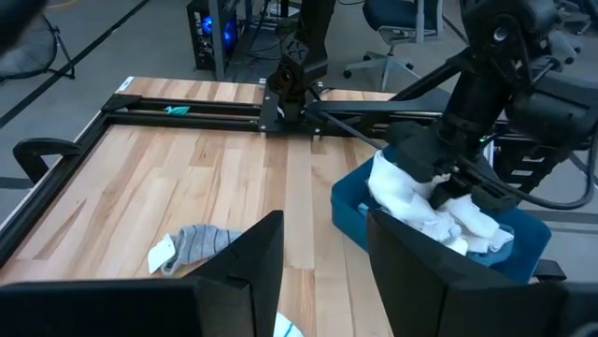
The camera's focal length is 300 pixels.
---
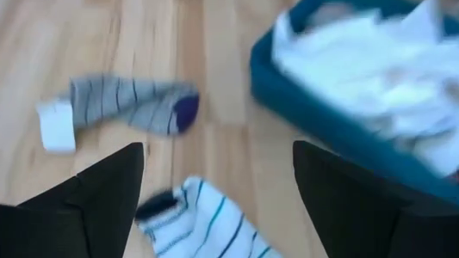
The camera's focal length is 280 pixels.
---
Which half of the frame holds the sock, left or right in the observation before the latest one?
Right.

